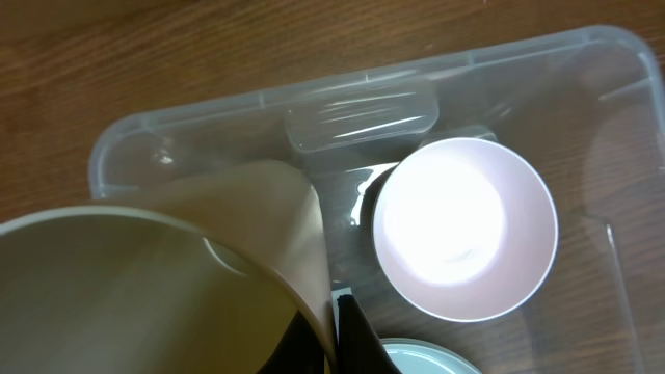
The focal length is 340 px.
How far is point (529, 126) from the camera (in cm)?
29.5
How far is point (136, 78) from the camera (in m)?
0.30
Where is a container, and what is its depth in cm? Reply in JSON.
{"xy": [585, 325], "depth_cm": 28.7}
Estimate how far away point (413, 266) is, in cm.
23.0
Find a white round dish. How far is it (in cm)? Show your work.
Pixel: (464, 228)
Opposite edges: (373, 230), (557, 230)
Span in pixels = 557 - 373 = 184 px
Physical span: about 12.0 cm
Distance from the camera = focal length * physical span / span in pixels = 340 * 12.0 / 184 = 22.2 cm
